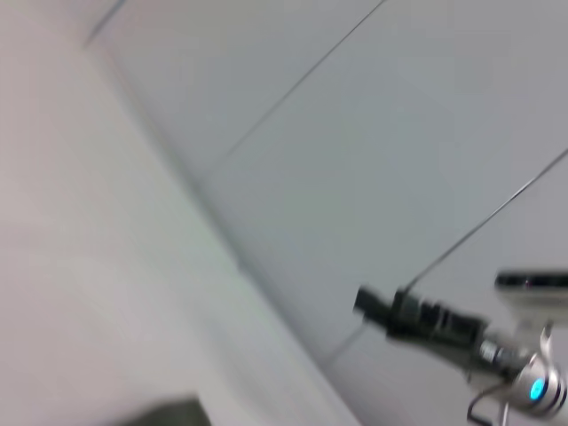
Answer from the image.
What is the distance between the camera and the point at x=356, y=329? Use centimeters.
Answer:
Approximately 86.2 centimeters.
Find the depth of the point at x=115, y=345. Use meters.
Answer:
Approximately 0.461 meters.
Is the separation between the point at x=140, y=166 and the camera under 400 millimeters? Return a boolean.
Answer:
False
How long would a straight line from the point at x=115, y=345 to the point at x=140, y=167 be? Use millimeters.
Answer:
Approximately 392 millimeters.
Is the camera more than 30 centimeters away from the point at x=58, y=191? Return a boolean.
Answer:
True
